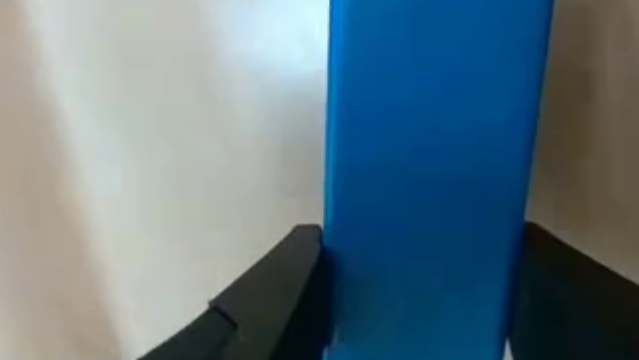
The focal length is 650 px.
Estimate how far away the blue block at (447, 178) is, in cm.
9.0
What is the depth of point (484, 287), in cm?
9.5
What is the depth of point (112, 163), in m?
0.149
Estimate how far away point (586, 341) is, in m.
0.072
